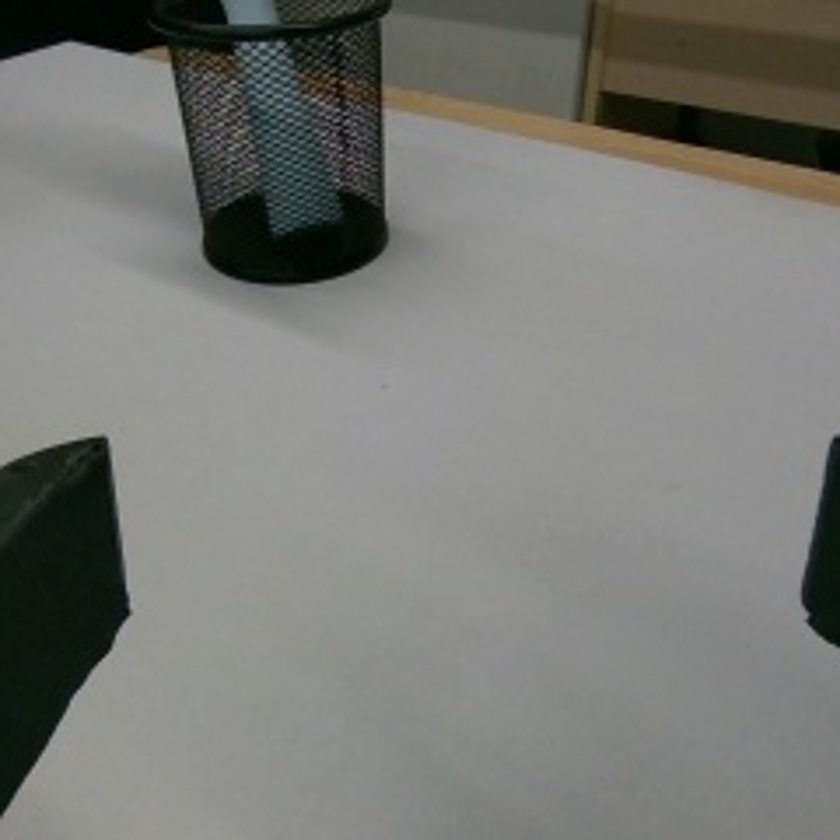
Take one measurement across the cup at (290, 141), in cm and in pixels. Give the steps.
Physical span ≈ 7.7 cm
Edge pixels: (187, 141), (383, 141)
Apparent span = 383 − 187 = 196 px
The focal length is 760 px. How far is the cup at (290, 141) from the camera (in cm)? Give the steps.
Distance from the camera = focal length × physical span ÷ apparent span = 760 × 7.7 ÷ 196 = 29.9 cm
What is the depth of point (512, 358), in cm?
27.4
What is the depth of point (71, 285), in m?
0.32
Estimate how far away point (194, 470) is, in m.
0.23
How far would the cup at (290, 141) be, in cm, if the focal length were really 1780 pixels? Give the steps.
Distance from the camera = focal length × physical span ÷ apparent span = 1780 × 7.7 ÷ 196 = 69.9 cm
